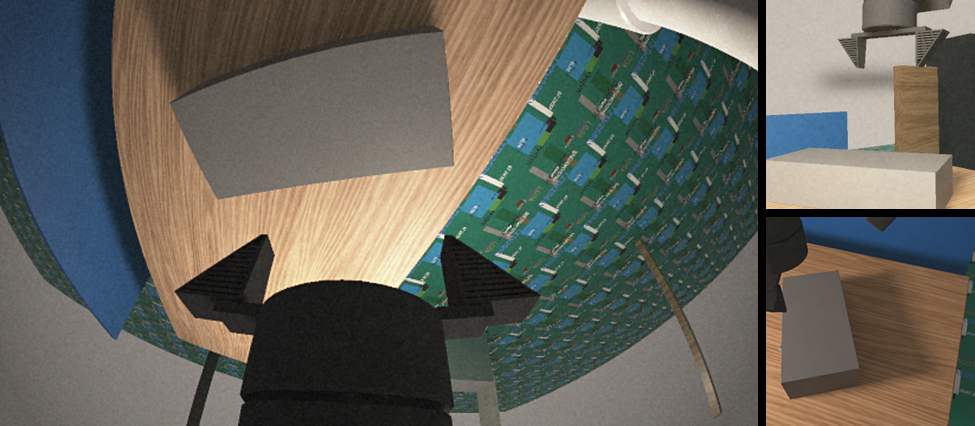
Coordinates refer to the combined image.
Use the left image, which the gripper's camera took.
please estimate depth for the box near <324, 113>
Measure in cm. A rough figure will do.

23 centimeters

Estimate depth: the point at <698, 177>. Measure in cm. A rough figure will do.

110 centimeters

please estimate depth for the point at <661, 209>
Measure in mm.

1283 millimeters

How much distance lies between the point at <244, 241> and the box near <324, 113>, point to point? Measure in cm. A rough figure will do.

28 centimeters

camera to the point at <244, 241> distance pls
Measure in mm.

429 millimeters

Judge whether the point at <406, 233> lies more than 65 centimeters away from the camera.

no

